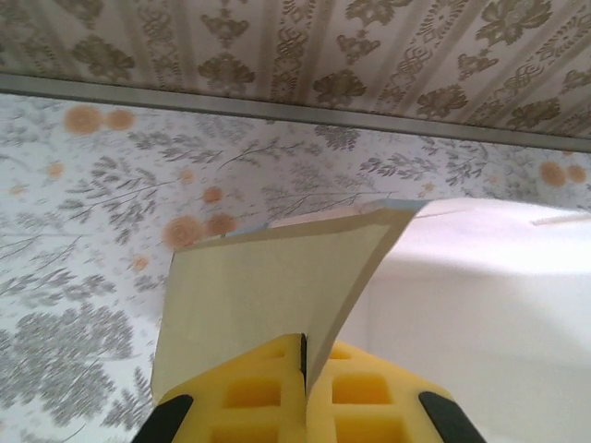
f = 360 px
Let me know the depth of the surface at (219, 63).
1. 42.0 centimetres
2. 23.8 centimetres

1

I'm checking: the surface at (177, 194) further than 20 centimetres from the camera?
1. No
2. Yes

2

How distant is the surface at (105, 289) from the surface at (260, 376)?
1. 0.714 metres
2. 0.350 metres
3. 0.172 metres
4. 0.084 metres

2

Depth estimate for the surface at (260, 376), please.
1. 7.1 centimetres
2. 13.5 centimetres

1

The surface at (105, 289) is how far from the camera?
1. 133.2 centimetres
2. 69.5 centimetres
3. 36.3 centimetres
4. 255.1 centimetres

3

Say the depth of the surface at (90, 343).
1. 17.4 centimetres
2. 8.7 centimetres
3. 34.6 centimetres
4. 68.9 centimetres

3

